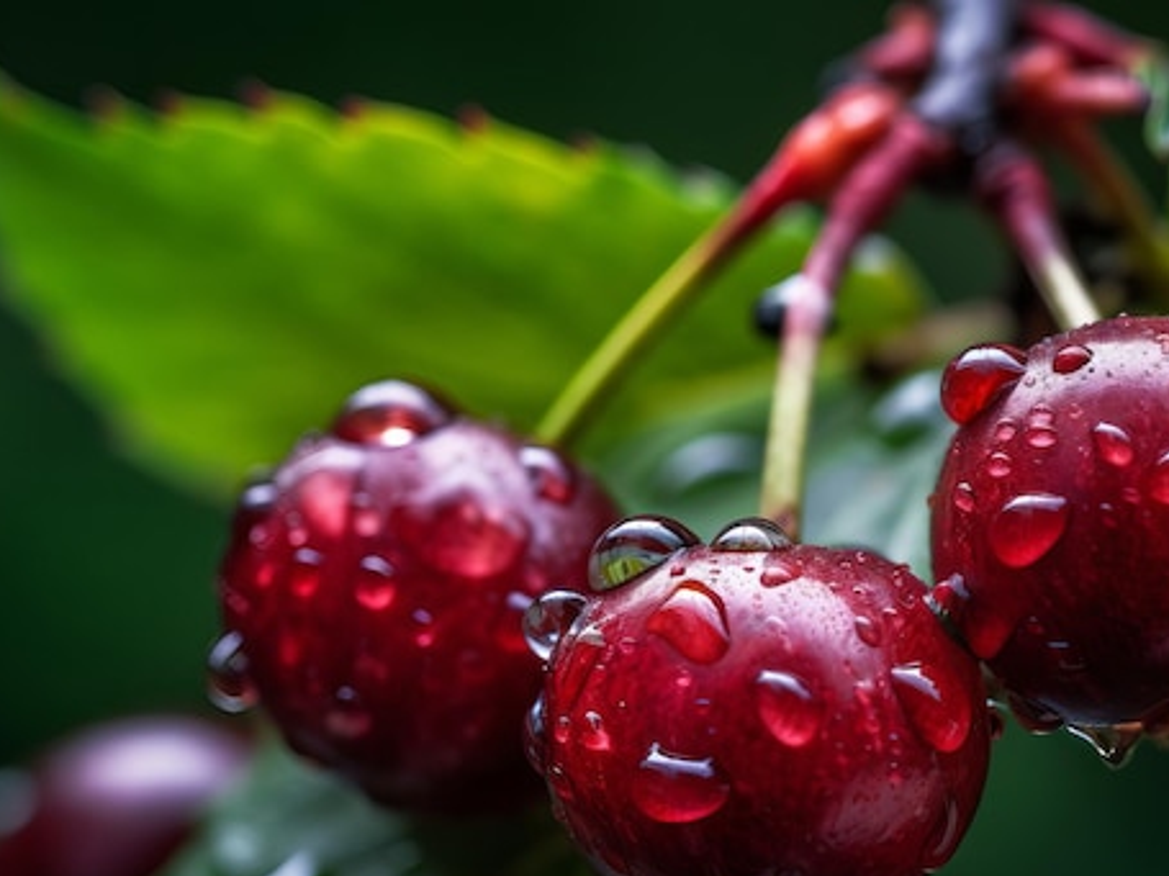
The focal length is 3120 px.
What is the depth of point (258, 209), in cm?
19.9
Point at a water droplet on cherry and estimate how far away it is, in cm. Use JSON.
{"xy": [389, 414], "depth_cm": 15.5}
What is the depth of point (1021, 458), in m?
0.138
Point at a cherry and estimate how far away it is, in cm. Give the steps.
Pixel: (754, 728)
Edges: (527, 630), (975, 810)
Span in the image = √((975 - 527)² + (810 - 630)²) = 483 px
True span ≈ 2.1 cm
Depth = focal length × true span / span in the image = 3120 × 2.1 / 483 = 13.6 cm
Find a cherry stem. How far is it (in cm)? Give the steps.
Pixel: (820, 299)
Edges: (759, 509), (908, 114)
Span in the image = √((908 - 759)² + (509 - 114)²) = 422 px
True span ≈ 2.2 cm
Depth = focal length × true span / span in the image = 3120 × 2.2 / 422 = 16.3 cm
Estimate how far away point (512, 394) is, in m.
0.206
